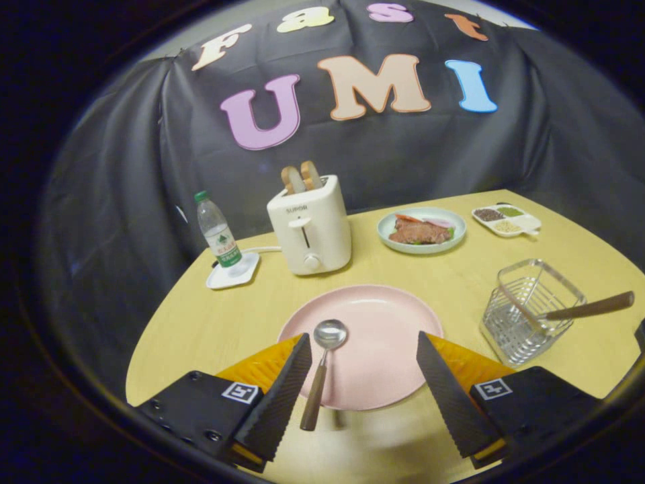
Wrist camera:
Tell me if the spot at pixel (479, 176) is nearer to the camera than 33 centimetres. Write 1 for yes and 0 for no.
0
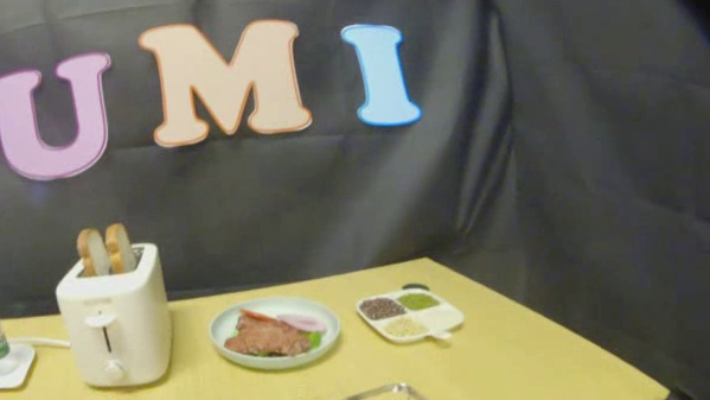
Tell me if the spot at pixel (147, 328) is nearer to the camera than 30 centimetres. Write 1 for yes and 0 for no.
0
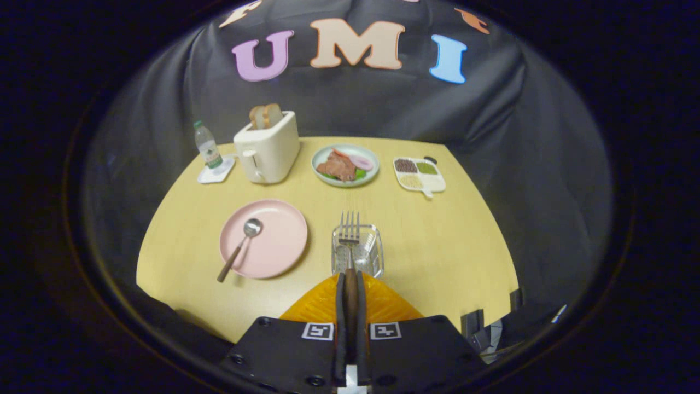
Tell me if the spot at pixel (454, 237) is nearer to the camera than 86 centimetres. Write 1 for yes and 0 for no.
1
